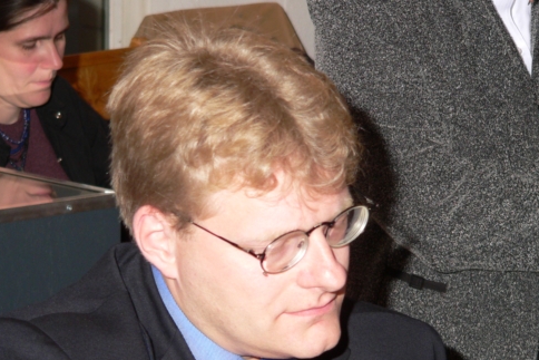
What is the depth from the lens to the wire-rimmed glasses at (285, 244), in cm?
241.3
